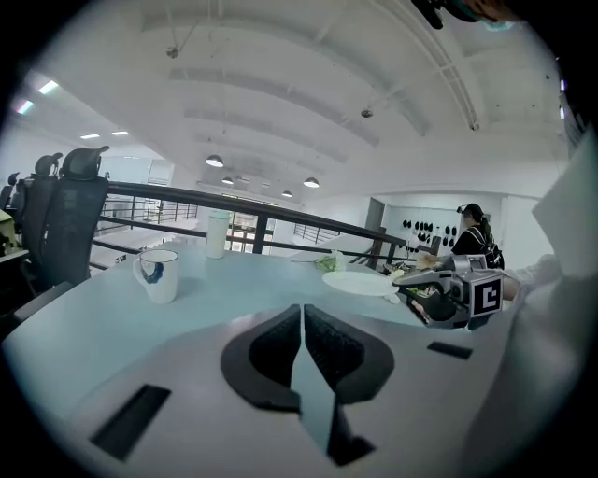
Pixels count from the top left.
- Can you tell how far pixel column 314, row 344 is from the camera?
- 8.6 centimetres
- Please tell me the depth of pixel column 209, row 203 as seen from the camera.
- 68.4 centimetres
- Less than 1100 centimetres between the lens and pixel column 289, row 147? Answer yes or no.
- yes
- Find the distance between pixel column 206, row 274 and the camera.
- 37.3 centimetres
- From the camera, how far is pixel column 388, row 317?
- 32.5 centimetres
